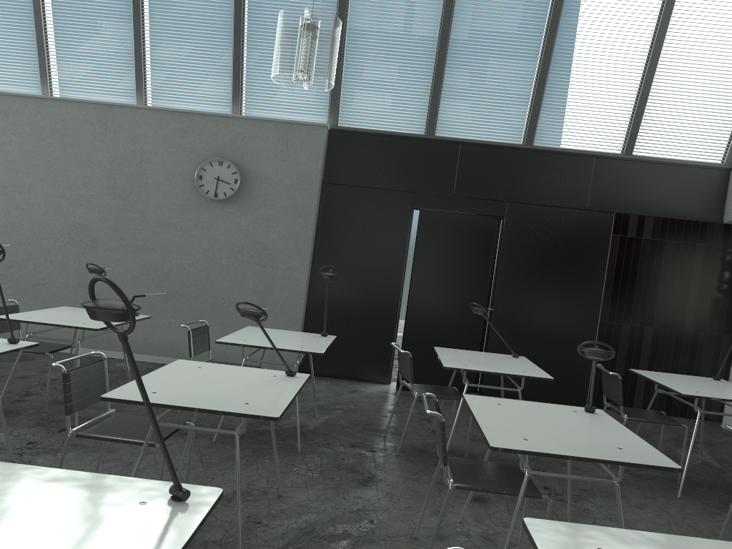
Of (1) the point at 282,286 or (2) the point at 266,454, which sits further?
(1) the point at 282,286

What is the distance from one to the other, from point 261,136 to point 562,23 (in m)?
3.07

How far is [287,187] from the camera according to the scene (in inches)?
246

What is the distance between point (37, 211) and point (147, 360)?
1.86 m

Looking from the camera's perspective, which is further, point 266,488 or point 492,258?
point 492,258

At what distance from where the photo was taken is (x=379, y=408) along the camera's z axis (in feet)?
17.9

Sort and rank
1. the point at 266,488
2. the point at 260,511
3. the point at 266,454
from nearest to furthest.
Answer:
the point at 260,511 → the point at 266,488 → the point at 266,454

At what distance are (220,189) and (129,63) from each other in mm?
1641

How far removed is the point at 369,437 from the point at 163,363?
2747mm

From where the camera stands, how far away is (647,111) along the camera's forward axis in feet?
20.4

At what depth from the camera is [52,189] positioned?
20.8 ft

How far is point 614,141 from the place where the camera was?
20.8ft

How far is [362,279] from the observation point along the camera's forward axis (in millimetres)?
6465

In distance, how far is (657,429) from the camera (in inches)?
227

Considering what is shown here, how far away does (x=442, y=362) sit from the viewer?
164 inches

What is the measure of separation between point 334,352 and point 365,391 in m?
0.63

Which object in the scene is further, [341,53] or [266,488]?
[341,53]

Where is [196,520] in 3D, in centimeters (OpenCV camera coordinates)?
(-39, 57, 147)

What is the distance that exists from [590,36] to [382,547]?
16.7ft

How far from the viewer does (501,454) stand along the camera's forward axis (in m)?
4.50

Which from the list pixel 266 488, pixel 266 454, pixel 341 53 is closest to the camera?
pixel 266 488

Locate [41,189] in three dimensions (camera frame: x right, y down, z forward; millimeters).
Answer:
(-3244, -855, 6344)

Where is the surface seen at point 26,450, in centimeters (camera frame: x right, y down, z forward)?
(-192, 100, 359)
